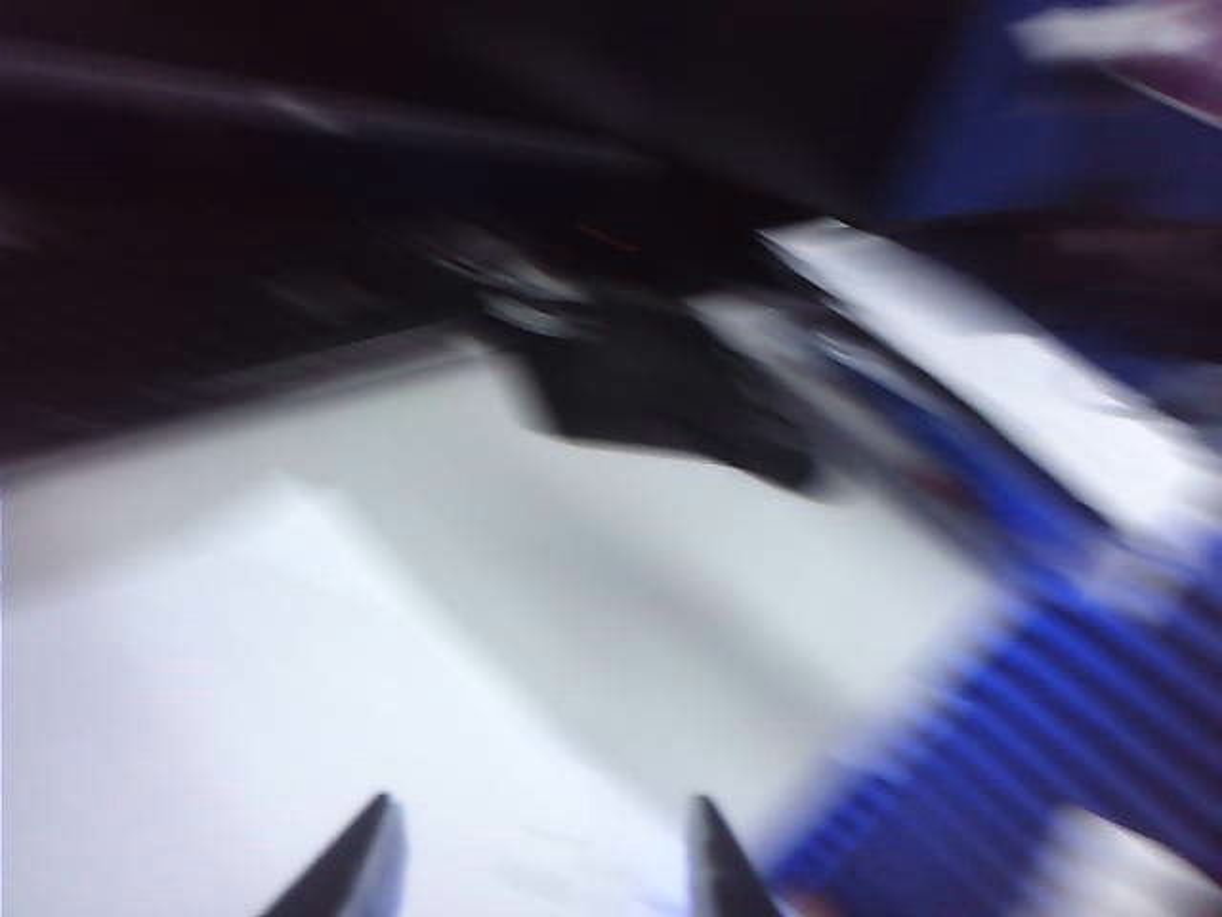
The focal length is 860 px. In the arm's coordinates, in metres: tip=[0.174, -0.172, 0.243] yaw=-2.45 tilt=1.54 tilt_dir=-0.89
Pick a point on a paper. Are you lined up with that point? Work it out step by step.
Paper: pixel (212, 709)
Going straight down, the gripper lands: below the image
Error right in the image ≈ -0.087 m
Error up in the image ≈ 0.179 m
Image right, in the arm's axes = (cos(yaw), sin(yaw)) = (cos(-2.45), sin(-2.45)) = (-0.770, -0.638)
Image up, in the arm's axes = (-sin(yaw), cos(yaw)) = (0.638, -0.770)
Move = error right * image right + error up * image up = -0.087 * (-0.770, -0.638) + 0.179 * (0.638, -0.770) = (0.181, -0.082) m
New position = tip + move = (0.174, -0.172) + (0.181, -0.082) = (0.355, -0.254) m
Distance to move = sqrt(0.181^2 + (-0.082)^2) = 0.199 m
Lined up (within 0.02 m)? 0.199 >= 0.02, so no
